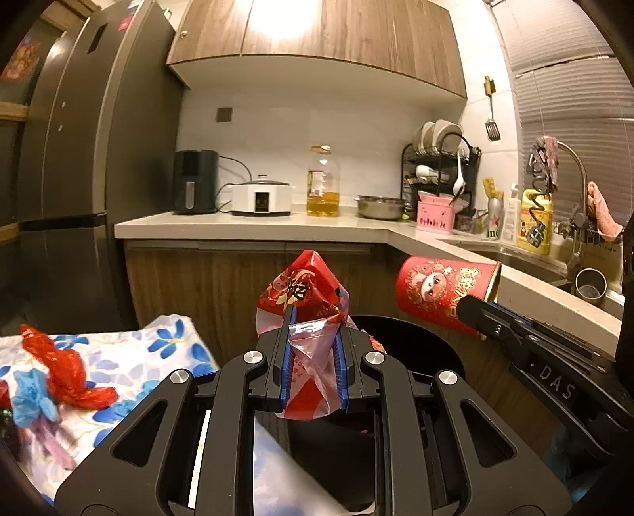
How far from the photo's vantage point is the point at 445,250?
18.83 inches

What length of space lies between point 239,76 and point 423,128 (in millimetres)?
980

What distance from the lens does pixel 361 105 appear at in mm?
1192

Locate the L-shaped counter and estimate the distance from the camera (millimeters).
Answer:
(258,224), 725 millimeters

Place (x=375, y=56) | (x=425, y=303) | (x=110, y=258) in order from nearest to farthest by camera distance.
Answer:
1. (x=425, y=303)
2. (x=110, y=258)
3. (x=375, y=56)

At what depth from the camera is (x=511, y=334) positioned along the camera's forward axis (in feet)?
0.304

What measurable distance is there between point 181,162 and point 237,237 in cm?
54.7

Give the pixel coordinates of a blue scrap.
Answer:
[34,393]

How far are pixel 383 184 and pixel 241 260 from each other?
95.6 centimetres

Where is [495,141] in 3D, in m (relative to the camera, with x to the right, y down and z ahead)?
(0.840, -0.514, 0.791)

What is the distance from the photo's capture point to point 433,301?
16.1 centimetres

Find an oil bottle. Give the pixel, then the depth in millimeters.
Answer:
(323, 183), 1059 millimeters

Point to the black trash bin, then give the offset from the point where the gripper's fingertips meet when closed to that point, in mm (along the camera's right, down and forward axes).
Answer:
(416, 337), offset (154, 93, 193)

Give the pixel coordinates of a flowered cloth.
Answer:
(131, 369)

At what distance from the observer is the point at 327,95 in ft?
3.792

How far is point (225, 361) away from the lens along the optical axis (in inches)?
33.01

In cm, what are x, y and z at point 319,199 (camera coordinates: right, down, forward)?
(2.2, -24.0, 107.1)

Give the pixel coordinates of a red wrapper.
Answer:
(67,365)

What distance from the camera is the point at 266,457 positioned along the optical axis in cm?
17.3

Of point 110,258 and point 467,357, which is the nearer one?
point 467,357

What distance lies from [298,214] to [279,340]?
3.263 ft

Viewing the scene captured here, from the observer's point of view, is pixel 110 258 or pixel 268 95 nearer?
pixel 110 258

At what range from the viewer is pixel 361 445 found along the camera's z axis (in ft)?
0.501
